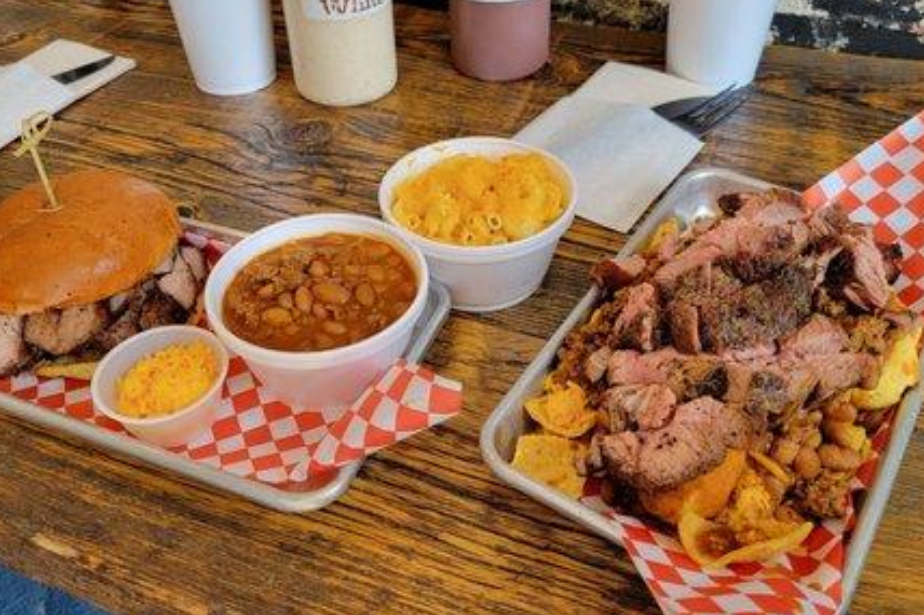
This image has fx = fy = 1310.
> How far is the white bowl of baked beans near column 318, row 305 away from the white bowl of mac and cheese near column 482, row 216?
[A] 21.0 centimetres [B] 10.1 centimetres
B
> How much further from the lens than the point at column 534, row 575 is the white bowl of mac and cheese near column 482, row 216?
[A] 10.0 centimetres [B] 6.3 centimetres [C] 3.9 centimetres
A
> Can you measure the metal serving tray near column 156, row 454 to the pulled meat sandwich near column 78, row 272?
[A] 10.8 centimetres [B] 17.7 centimetres [C] 4.1 centimetres [D] 6.6 centimetres
A
> What's the camera depth reading for the point at column 510, row 14?
[A] 39.5 centimetres [B] 85.9 centimetres
B
> Measure the straight-line distance from the point at column 542, row 467 to the point at column 534, row 575.
[A] 1.3 centimetres [B] 2.7 centimetres [C] 0.7 centimetres [D] 5.4 centimetres
D
> Estimate how far from the lens the white bowl of baked beans near column 318, row 305 is.
[A] 65.7 centimetres [B] 39.6 centimetres [C] 23.9 centimetres [D] 14.4 centimetres
A
> what depth is the pulled meat sandwich at
[A] 67.8 centimetres [B] 112.8 centimetres
A
